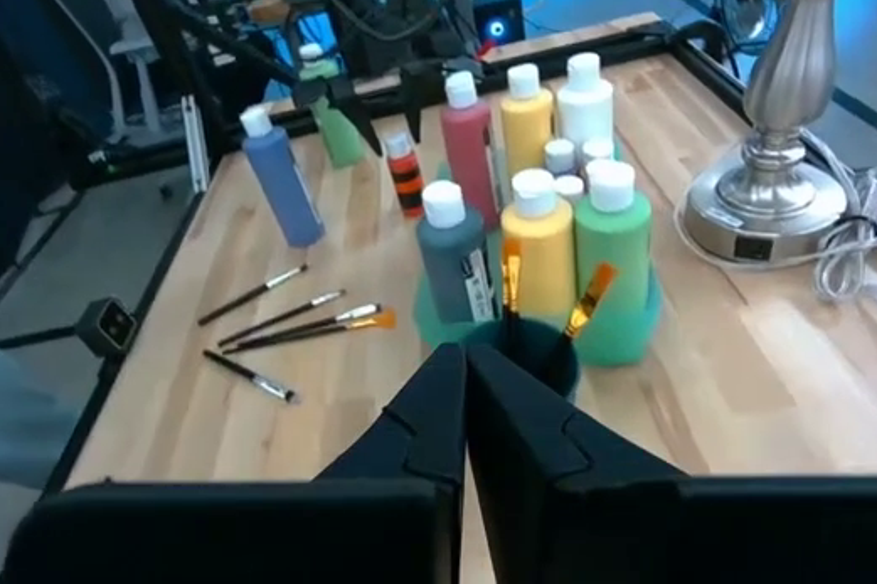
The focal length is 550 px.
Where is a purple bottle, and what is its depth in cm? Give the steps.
Pixel: (265, 145)
Opposite edges: (249, 108), (312, 243)
Size in the image = sqrt((312 - 249)^2 + (243 - 108)^2) = 149 px
Actual size ≈ 16.9 cm
Depth = focal length * actual size / size in the image = 550 * 16.9 / 149 = 62.4 cm
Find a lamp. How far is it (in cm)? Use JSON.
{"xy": [766, 204], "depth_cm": 46.6}
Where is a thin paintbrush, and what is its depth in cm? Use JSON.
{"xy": [325, 298], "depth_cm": 57.2}
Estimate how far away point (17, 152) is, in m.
2.83
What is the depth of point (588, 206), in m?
0.36
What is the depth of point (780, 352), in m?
0.41
